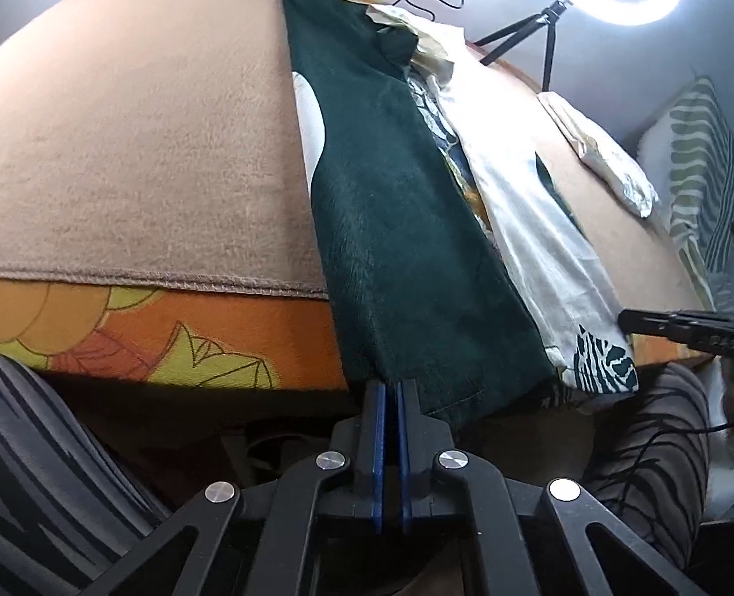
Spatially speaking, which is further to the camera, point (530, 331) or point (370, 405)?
point (530, 331)

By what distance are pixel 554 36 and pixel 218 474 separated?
81.7cm

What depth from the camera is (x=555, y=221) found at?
25.4 centimetres

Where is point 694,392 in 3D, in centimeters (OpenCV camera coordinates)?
(32.6, 9.6, 23.7)

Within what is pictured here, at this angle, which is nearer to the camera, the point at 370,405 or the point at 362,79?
the point at 370,405

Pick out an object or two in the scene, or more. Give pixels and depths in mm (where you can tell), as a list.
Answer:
- striped pillow (699, 167)
- tan blanket (106, 156): 129 mm
- tripod (551, 14): 389 mm

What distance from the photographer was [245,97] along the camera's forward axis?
186 mm

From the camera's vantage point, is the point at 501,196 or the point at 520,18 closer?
the point at 501,196

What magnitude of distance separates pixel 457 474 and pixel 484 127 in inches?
11.72

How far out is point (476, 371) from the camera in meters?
0.158

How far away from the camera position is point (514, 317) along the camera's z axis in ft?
0.577

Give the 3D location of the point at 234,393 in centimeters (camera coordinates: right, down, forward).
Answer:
(-4.6, 3.3, 11.5)

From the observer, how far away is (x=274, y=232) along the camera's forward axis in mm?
150

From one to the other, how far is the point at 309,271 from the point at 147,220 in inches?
2.91

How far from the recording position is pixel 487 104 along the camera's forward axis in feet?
1.061

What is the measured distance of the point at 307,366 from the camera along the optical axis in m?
0.130

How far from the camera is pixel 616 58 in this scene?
522 millimetres

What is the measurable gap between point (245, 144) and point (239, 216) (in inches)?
1.98
